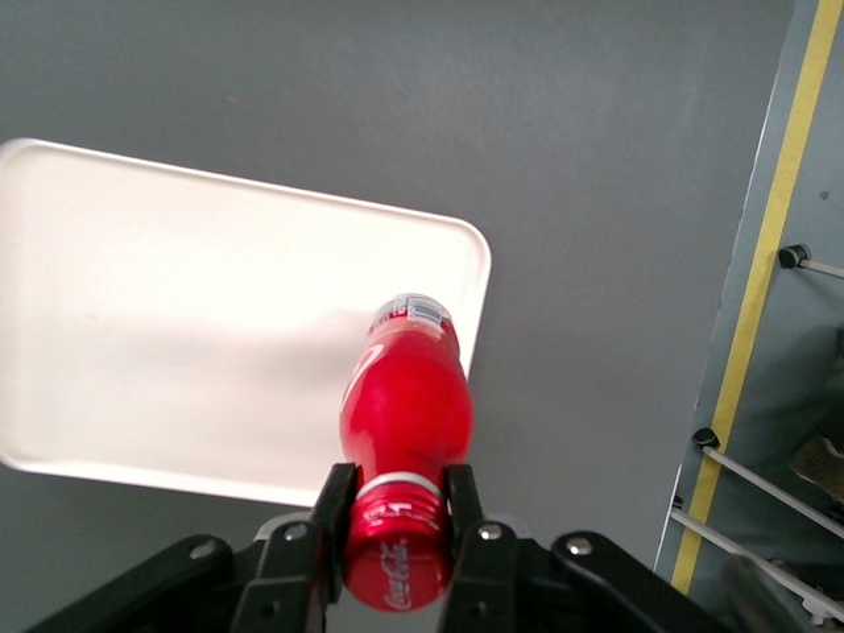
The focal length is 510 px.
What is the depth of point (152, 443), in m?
0.425
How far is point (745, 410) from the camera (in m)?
1.342
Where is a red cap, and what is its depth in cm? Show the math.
Location: (397, 563)
Endpoints: (347, 546), (447, 546)
Size in the image = 447 - 347 = 100 px
Real size ~ 2.4 cm
Depth = focal length * real size / size in the image = 510 * 2.4 / 100 = 12.2 cm
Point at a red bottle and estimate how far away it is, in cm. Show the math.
Location: (405, 416)
Endpoints: (346, 453), (464, 453)
Size in the image = 464 - 346 = 118 px
Real size ~ 3.9 cm
Depth = focal length * real size / size in the image = 510 * 3.9 / 118 = 16.9 cm
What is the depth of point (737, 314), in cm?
129.8
